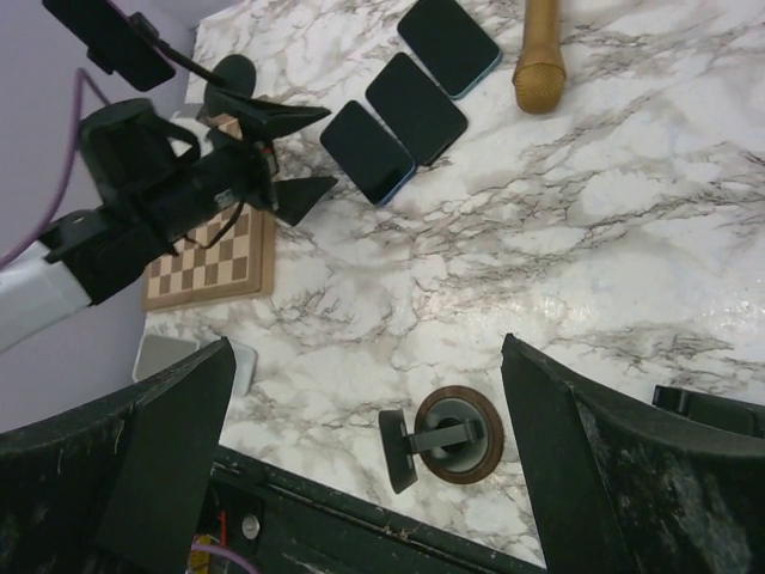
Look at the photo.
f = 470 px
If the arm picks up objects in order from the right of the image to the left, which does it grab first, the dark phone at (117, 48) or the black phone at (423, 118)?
the black phone

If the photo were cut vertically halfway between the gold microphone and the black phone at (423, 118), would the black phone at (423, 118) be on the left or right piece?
left

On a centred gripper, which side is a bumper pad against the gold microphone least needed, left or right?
left

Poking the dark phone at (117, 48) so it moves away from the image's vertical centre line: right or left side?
right

